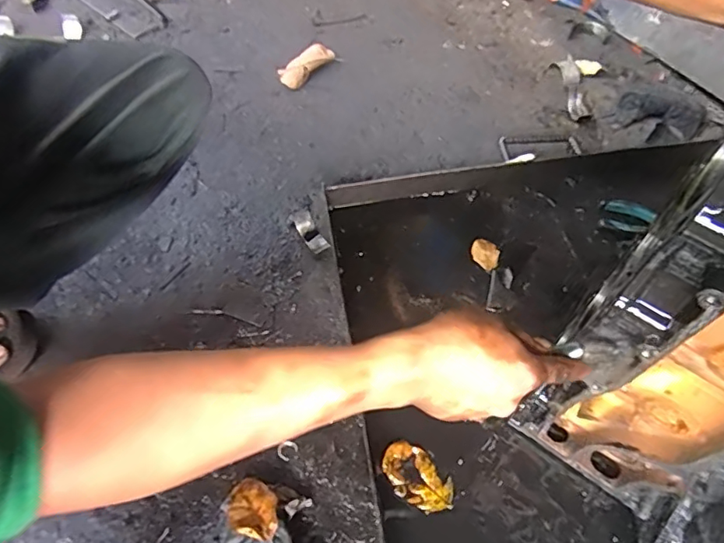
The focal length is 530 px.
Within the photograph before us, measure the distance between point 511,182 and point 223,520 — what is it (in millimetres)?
617

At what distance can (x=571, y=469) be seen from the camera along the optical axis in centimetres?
61.9

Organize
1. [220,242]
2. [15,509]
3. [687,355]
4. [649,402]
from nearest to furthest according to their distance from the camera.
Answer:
[15,509], [687,355], [649,402], [220,242]

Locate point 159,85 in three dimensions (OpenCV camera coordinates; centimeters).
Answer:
(-21.2, -19.5, 55.4)

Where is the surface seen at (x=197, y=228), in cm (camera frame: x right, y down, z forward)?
(-24.8, -6.5, 79.5)

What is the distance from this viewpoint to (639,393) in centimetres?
46.6

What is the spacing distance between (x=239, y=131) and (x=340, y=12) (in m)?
0.402

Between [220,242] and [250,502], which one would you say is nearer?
[250,502]

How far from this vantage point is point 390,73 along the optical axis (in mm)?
1008

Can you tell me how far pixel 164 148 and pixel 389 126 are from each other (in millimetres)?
466

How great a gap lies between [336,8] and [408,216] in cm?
58.1

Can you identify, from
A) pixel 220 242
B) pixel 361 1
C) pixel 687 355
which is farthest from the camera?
pixel 361 1

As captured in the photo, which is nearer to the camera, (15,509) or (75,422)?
(15,509)

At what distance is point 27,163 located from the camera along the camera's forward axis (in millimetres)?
521

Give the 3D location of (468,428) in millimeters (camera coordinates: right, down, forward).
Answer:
(129, 190, 639)

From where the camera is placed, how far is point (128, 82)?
0.541 metres

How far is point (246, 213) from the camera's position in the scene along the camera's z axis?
2.666 feet

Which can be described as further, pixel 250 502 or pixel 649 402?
pixel 250 502

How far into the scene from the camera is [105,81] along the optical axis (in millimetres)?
530

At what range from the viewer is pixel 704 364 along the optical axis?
38.9 cm

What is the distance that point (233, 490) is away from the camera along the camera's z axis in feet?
1.945

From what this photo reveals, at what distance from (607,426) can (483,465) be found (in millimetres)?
155

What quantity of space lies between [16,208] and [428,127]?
0.638 m
